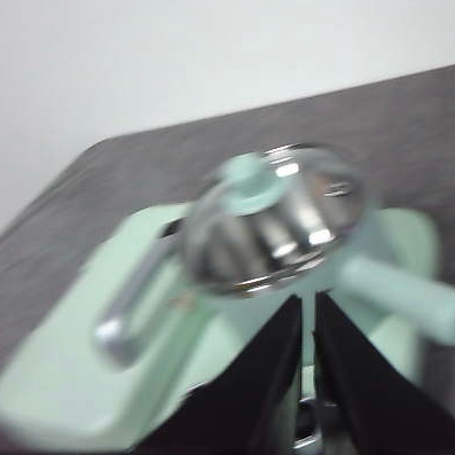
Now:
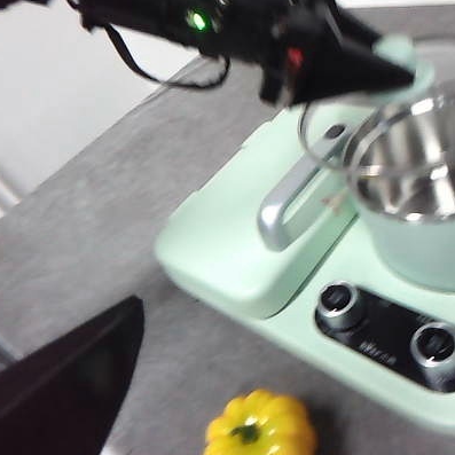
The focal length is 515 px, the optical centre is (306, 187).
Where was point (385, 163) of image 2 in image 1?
[222, 247]
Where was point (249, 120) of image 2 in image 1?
[99, 244]
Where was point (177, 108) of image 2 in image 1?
[21, 249]
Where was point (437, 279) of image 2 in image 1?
hidden
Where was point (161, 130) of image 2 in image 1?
[0, 275]
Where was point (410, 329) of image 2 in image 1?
hidden
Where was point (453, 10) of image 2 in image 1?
[283, 107]
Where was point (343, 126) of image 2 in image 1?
[181, 223]
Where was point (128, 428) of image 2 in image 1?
out of view
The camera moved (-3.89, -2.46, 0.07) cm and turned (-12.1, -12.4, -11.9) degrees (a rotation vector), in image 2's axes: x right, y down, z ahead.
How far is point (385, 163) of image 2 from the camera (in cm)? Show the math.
In image 1: (222, 247)
Lens distortion: small
With the camera's turn undone = (222, 247) rotated by (12.1, 12.4, 11.9) degrees = (335, 131)
Shift in x = 335 - 385 = -50 px
Pixels from centre = 335 - 306 = 29 px
Depth = (focal length * move right - pixels from centre * move ahead) / shift = (515 * (-3.89) - 29 * 0.07) / (-50) = (-2003.35 - 2.03) / (-50) = -2005.38 / (-50) = 40.1 cm
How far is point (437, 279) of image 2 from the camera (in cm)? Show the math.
In image 1: hidden, so can't triangulate
Depth by eye: about 38.0 cm
